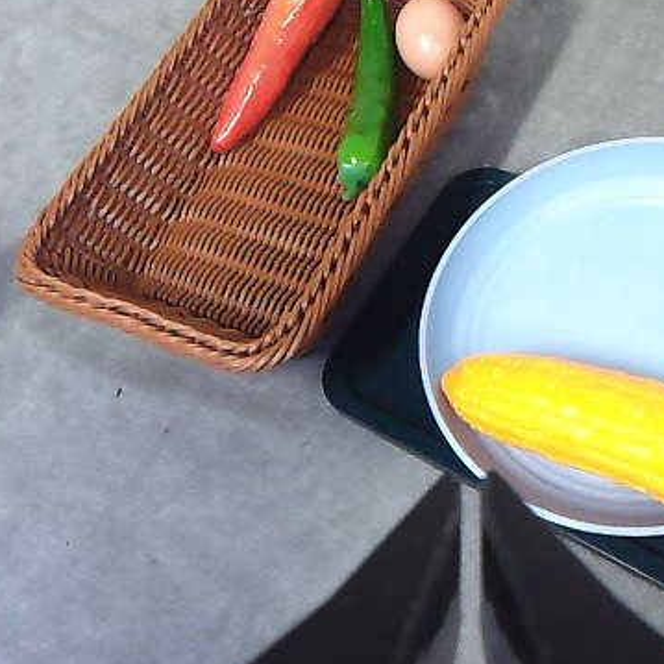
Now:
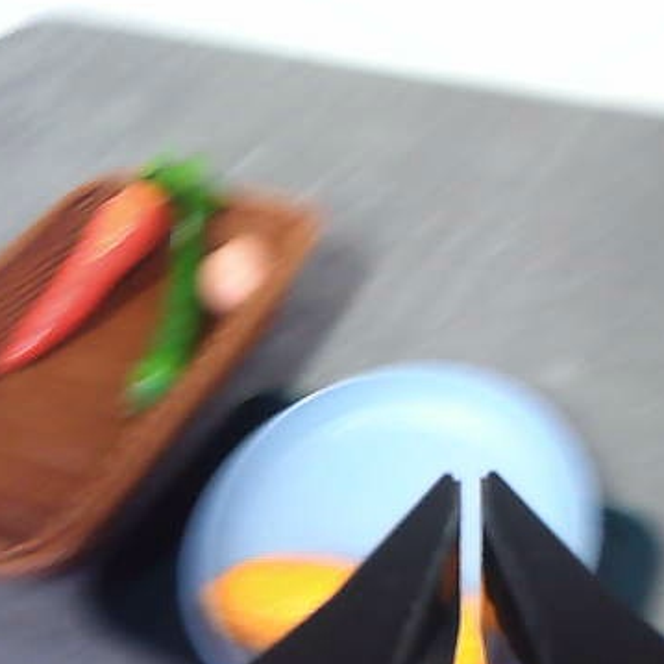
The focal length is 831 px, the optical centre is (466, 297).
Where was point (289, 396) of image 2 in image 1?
[501, 170]
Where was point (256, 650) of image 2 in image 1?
[491, 440]
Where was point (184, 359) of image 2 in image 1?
[389, 130]
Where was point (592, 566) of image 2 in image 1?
out of view
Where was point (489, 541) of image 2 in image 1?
on the gripper
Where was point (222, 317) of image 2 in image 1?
[423, 83]
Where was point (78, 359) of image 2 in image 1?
[282, 137]
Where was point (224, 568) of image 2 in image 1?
[452, 357]
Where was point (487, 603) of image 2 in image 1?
on the gripper
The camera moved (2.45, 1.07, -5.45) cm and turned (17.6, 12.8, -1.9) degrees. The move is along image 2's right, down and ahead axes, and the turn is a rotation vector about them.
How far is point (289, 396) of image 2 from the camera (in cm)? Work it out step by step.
Same point in image 1: (501, 170)
Lens distortion: small
With the camera's turn undone = (501, 170) rotated by (-17.6, -12.8, 1.9) degrees = (312, 426)
Shift in y = 426 − 396 = 30 px
Pixels from centre = 426 − 297 = 129 px
Depth = (focal length × move down − pixels from centre × move ahead) / shift = (831 × 1.07 − 129 × (-5.45)) / 30 = (889.17 − (-703.05)) / 30 = 1592.22 / 30 = 53.1 cm
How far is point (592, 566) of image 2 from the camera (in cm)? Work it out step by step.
Same point in image 1: out of view, so can't triangulate
Depth by eye ≈ 42.6 cm
